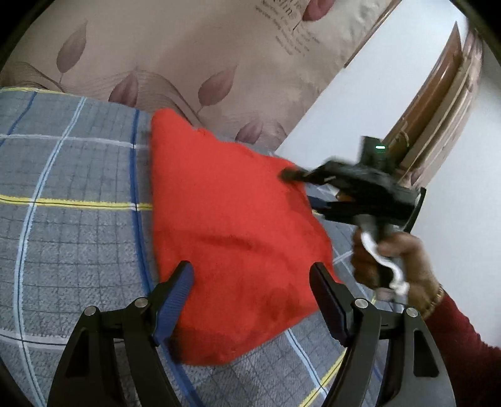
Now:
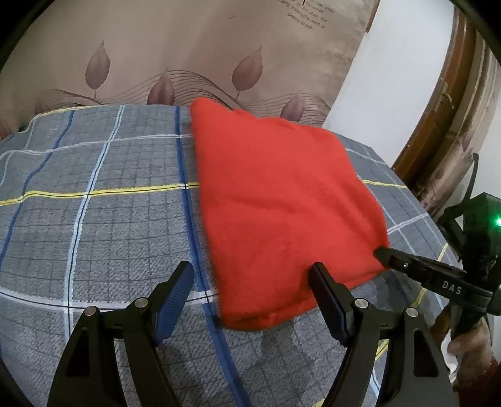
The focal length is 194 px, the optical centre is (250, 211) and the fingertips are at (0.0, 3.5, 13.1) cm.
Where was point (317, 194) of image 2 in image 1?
[275, 234]
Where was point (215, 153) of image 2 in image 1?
[173, 175]
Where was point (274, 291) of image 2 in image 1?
[231, 327]
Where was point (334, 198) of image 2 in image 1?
[289, 239]
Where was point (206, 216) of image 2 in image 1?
[160, 245]
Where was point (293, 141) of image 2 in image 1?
[252, 173]
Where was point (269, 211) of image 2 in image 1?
[225, 247]
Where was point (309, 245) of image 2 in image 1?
[266, 288]
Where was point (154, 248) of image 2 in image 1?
[105, 277]
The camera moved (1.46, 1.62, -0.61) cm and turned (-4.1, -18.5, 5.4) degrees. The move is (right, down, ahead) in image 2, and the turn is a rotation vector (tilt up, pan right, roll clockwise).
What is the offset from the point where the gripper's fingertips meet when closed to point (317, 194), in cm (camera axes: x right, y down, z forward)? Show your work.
In image 1: (275, 234)
Lens distortion: too large to triangulate
Estimated depth ≈ 17.0 cm
Right of the camera ≈ 6.1 cm
Down from the camera ≈ -1.6 cm
From the fingertips = (right, down, depth) − fingertips = (6.1, -1.6, 17.0) − (0.0, 3.5, 13.1) = (6.1, -5.1, 3.9) cm
Would the fingertips close on that exact spot? no
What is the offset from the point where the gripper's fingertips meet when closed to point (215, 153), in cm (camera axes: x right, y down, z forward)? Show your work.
In image 1: (173, 175)
Lens distortion: too large to triangulate
Estimated depth ≈ 16.4 cm
Right of the camera ≈ -3.1 cm
Down from the camera ≈ -5.1 cm
From the fingertips = (right, down, depth) − fingertips = (-3.1, -5.1, 16.4) − (0.0, 3.5, 13.1) = (-3.1, -8.6, 3.3) cm
Would the fingertips close on that exact spot? no
